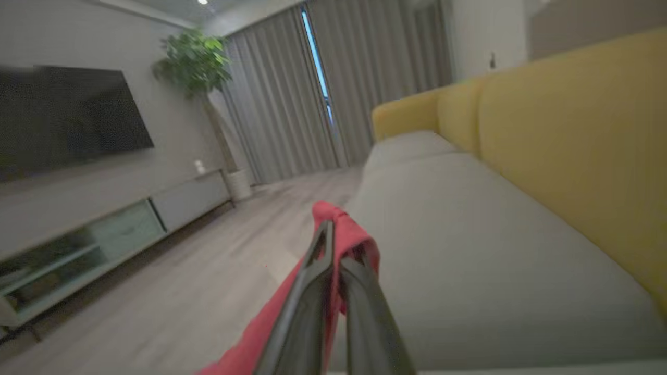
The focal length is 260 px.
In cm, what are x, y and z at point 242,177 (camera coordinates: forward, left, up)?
(312.4, 111.0, 38.3)

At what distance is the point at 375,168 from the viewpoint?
1.410 metres

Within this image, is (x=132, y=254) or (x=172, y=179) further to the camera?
(x=172, y=179)

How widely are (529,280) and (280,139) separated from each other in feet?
11.605

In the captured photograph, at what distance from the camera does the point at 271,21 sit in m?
3.094

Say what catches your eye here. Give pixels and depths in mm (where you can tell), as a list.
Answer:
- garment (344,235)
- TV cabinet (103,235): 1676 mm

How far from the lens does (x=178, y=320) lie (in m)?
1.180

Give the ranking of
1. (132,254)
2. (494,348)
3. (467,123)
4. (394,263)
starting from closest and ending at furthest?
(494,348), (394,263), (467,123), (132,254)

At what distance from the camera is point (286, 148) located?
11.925 feet

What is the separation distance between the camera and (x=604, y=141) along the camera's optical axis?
0.442 metres

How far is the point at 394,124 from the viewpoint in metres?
2.435

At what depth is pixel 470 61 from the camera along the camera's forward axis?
2.142 metres

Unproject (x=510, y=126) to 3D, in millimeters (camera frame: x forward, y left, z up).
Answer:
(851, -595, 278)

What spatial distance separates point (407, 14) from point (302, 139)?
6.153ft

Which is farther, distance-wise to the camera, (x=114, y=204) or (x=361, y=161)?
(x=361, y=161)

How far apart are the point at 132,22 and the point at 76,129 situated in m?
1.411

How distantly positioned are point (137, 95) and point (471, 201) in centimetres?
299.0

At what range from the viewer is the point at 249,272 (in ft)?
4.708
